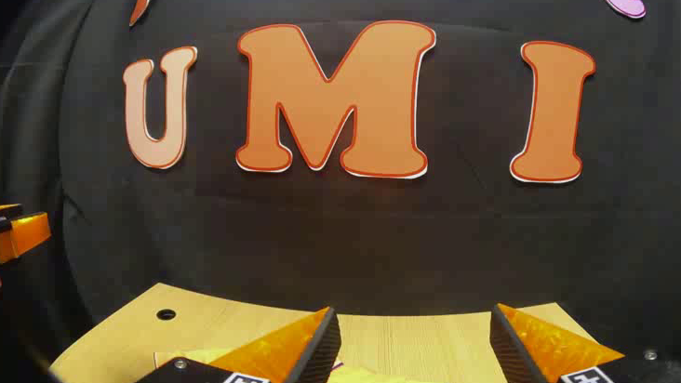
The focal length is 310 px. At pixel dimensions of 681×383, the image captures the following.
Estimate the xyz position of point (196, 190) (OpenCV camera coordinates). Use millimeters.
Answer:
(-325, -1, 616)

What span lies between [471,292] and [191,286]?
0.731 m

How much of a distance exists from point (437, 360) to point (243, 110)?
2.129 feet

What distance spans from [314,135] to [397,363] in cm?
50.1

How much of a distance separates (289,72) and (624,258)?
895mm

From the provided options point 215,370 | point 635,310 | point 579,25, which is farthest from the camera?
point 635,310

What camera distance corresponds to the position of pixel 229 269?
673 millimetres

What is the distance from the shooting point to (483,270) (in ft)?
1.801

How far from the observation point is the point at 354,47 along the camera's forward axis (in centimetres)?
45.7

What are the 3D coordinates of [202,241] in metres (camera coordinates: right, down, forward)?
(-0.340, 0.135, 0.662)

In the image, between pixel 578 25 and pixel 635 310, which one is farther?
pixel 635 310

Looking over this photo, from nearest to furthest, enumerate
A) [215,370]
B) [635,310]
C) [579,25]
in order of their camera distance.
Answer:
[215,370], [579,25], [635,310]

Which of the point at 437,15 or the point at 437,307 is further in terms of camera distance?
the point at 437,307

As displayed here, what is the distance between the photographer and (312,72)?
482 millimetres

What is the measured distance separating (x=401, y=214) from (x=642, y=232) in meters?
0.613

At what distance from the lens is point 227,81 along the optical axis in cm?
52.1

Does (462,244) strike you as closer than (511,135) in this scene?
No

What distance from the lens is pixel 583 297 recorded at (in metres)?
0.528

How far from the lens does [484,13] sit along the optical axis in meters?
0.395

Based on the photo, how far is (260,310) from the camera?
2.223 ft

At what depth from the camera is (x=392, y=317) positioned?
25.15 inches

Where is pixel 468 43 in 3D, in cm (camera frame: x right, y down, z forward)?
(20.5, -29.1, 41.8)

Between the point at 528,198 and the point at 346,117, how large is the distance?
0.376m
